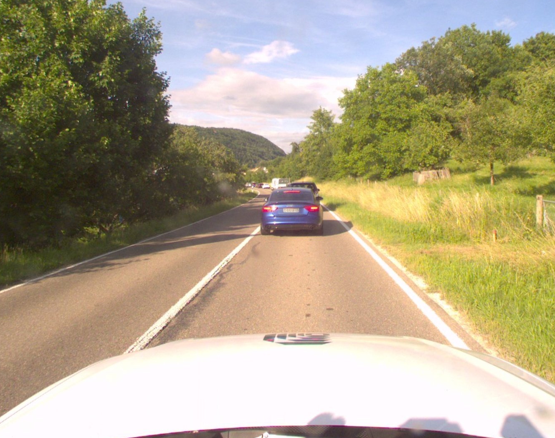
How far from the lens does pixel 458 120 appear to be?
1801 inches

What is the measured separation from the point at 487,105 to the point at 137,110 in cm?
1893

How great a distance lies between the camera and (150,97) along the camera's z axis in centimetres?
1325

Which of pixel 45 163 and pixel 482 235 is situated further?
pixel 482 235

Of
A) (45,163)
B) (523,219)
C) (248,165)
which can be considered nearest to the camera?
(45,163)

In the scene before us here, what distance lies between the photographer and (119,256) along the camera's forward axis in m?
8.89

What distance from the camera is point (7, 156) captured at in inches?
348

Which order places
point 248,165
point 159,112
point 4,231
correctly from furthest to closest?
1. point 248,165
2. point 159,112
3. point 4,231

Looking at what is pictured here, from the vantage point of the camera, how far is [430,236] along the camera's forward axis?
10484 mm

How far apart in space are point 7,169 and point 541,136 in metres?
15.2

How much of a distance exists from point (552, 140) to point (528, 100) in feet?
6.38

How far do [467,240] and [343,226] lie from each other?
4.50 metres

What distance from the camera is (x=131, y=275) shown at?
6874 millimetres

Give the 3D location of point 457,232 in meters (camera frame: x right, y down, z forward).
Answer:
(4.77, 0.35, 10.63)

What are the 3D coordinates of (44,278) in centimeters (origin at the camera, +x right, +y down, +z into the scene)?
(-379, 93, 689)

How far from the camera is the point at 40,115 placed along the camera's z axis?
9471 mm

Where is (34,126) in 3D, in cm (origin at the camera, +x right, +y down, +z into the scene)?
(-526, -199, 882)

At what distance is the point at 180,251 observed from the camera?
919cm

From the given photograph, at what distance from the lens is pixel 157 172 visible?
61.9 feet

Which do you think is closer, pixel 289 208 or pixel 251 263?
pixel 251 263

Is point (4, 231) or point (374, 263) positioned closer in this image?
point (374, 263)

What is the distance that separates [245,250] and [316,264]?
7.35ft

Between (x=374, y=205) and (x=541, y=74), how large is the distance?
26.7ft
